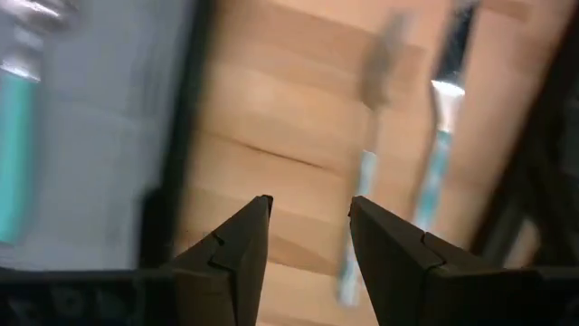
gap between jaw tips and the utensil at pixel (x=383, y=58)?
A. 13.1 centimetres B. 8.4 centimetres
A
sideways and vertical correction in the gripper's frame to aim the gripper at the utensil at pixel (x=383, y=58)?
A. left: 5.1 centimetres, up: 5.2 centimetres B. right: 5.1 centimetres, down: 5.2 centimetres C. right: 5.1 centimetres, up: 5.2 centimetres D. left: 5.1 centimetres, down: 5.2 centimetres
C
